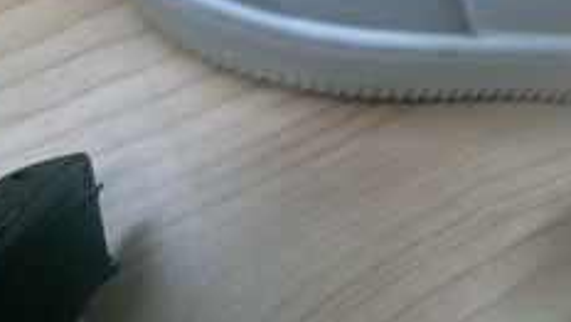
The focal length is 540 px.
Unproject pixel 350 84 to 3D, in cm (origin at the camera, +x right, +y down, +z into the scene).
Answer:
(1.4, -1.6, 11.2)

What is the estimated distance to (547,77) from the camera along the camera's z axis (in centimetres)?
10.4

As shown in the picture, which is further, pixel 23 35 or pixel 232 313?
pixel 23 35

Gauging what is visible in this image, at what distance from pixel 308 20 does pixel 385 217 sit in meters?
0.042

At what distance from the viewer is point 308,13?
0.334ft

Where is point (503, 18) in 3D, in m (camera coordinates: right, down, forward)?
(0.039, -0.026, 0.094)

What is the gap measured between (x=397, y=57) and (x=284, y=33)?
0.022 m

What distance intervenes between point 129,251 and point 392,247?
5.3 centimetres

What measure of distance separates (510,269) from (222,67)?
76 millimetres

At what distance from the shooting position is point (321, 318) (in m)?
0.100

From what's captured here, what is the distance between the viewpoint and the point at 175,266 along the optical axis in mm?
108

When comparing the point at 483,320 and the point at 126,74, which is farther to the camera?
the point at 126,74

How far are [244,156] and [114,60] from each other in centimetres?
4.0

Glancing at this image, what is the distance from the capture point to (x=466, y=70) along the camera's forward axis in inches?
4.09

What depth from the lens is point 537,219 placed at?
10.5cm

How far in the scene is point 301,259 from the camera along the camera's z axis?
106 mm

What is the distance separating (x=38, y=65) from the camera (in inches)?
5.09

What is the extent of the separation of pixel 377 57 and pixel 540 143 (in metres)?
0.042

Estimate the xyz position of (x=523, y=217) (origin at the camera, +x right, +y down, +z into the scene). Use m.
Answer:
(0.049, 0.012, 0.106)

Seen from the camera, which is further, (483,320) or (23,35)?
(23,35)

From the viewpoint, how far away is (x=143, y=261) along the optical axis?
0.354 feet
